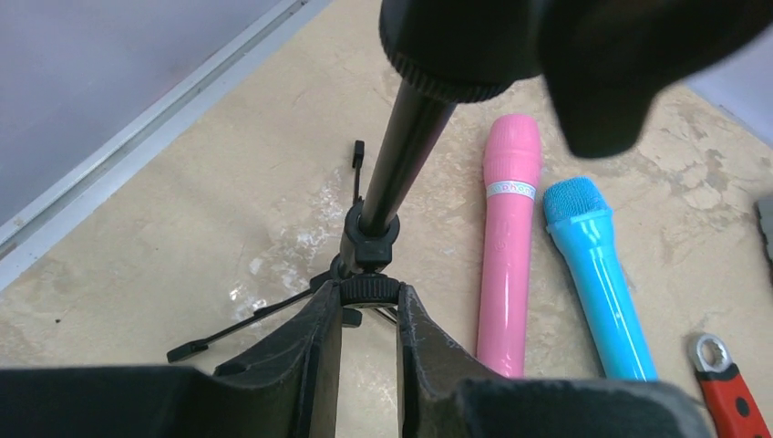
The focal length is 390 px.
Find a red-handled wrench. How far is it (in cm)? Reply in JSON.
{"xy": [736, 419], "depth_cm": 29.5}
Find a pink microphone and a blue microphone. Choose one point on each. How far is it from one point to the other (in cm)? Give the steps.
Pink microphone: at (513, 157), depth ≈ 29.7 cm
Blue microphone: at (578, 212), depth ≈ 28.7 cm
Difference across the image ≈ 6.1 cm
Depth difference = 29.7 - 28.7 = 1.0 cm
Distance = √(difference across the image² + depth difference²) = √(6.1² + 1.0²) = 6.2 cm
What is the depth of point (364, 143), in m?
0.311
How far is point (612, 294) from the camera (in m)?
0.281
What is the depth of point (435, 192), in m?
0.317
